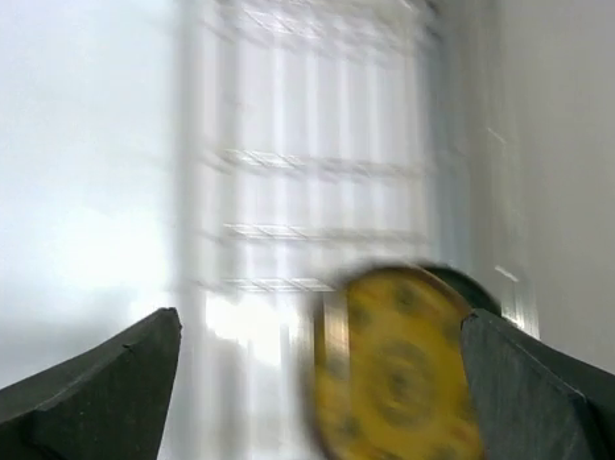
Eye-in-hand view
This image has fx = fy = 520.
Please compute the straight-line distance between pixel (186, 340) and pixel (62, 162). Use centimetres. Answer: 14.5 centimetres
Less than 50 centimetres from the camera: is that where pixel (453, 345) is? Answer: Yes
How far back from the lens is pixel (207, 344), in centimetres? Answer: 36.2 centimetres
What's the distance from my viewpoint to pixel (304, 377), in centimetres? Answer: 38.0 centimetres
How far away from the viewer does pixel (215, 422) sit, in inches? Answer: 13.9 inches
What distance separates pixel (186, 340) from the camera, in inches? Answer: 14.1 inches
